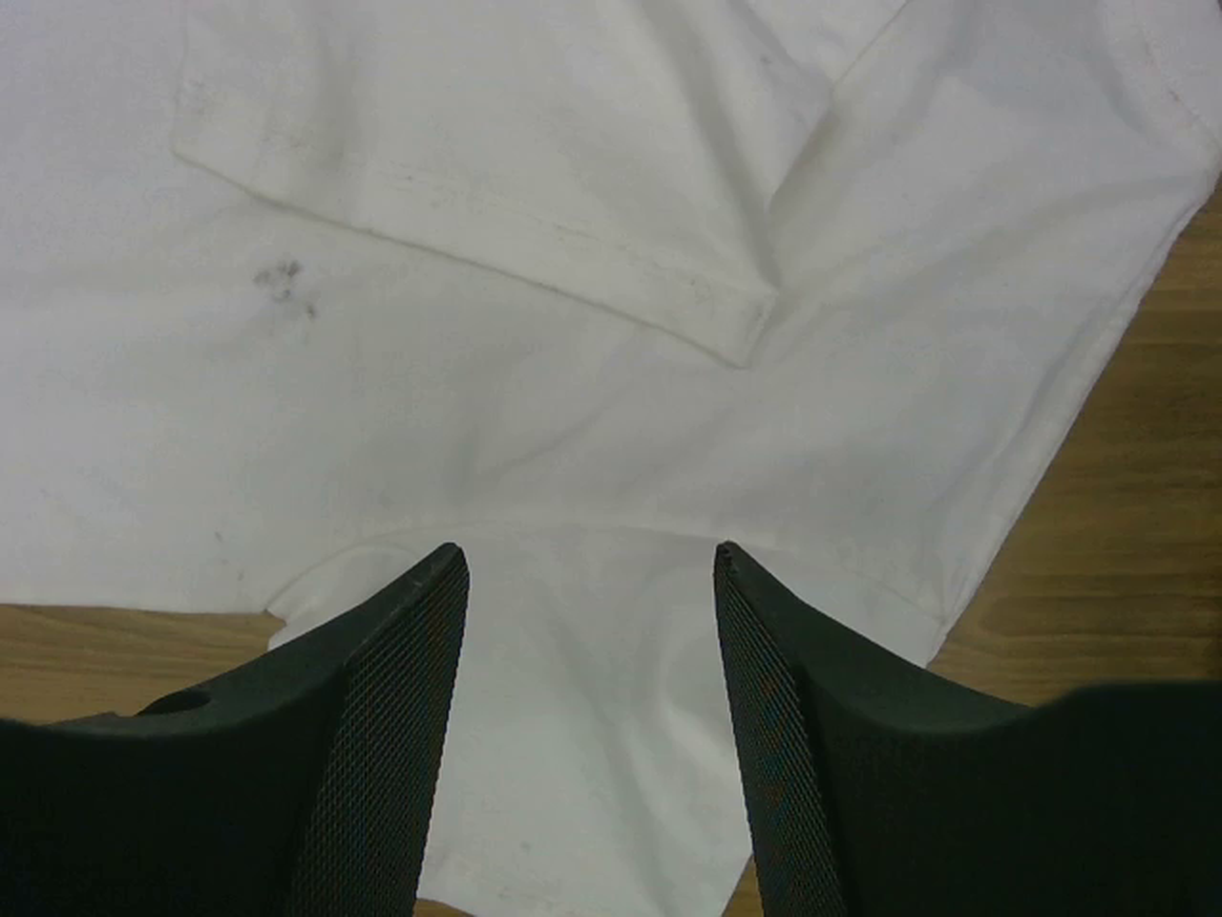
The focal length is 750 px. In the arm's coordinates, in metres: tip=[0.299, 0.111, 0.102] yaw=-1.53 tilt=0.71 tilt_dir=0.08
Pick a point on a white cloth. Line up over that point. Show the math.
White cloth: pixel (260, 400)
Spot straight below the gripper: (606, 480)
Offset right in the picture ≈ -0.108 m
Offset up in the picture ≈ 0.026 m
Picture right, in the arm's axes = (cos(yaw), sin(yaw)) = (cos(-1.53), sin(-1.53)) = (0.041, -0.999)
Picture up, in the arm's axes = (-sin(yaw), cos(yaw)) = (0.999, 0.041)
Move = offset right · picture right + offset up · picture up = -0.108 · (0.041, -0.999) + 0.026 · (0.999, 0.041) = (0.022, 0.109) m
New position = tip + move = (0.299, 0.111) + (0.022, 0.109) = (0.321, 0.220) m
Distance to move = √(0.022² + 0.109²) = 0.111 m
Lined up before moving (within 0.02 m)? 0.111 ≥ 0.02, so no
